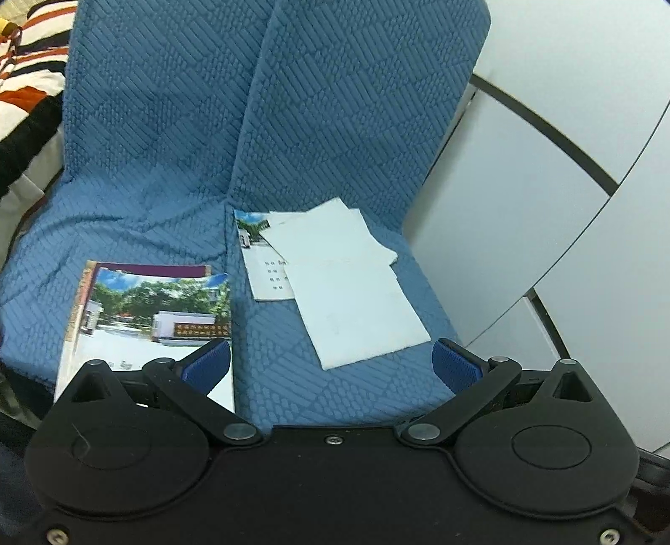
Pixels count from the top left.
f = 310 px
Q: Estimate the distance between the camera and the seat near <293, 357>. Round it.
A: 39 centimetres
Q: How far off is the papers near <352, 294> from the seat near <293, 357>? Round it.
A: 14 centimetres
Q: Between point <485, 142> and point <575, 412>, which is nearer the lens?
A: point <575, 412>
Q: Is point <469, 335> further back in the scene than the papers near <352, 294>?
A: yes
Q: Give the depth of point <197, 194> relative to the camera. Round it.
A: 52 centimetres
Q: Tell me the distance from the viewpoint to point <476, 353>. Round it.
A: 58 centimetres
Q: how far away is point <488, 310> from the camera in this shot
Round it.
A: 55 centimetres
